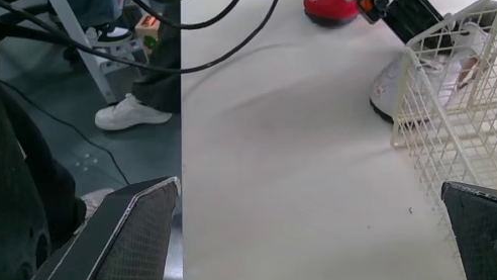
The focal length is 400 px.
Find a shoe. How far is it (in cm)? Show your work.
Location: (128, 113)
Edge pixels: (129, 94), (134, 125)
Size in the image = sqrt((134 - 129)^2 + (125 - 94)^2) = 31 px
True size ≈ 11.1 cm
Depth = focal length * true size / size in the image = 400 * 11.1 / 31 = 143.2 cm
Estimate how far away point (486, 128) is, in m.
0.377
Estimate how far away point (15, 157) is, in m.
0.254
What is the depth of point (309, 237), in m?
0.325
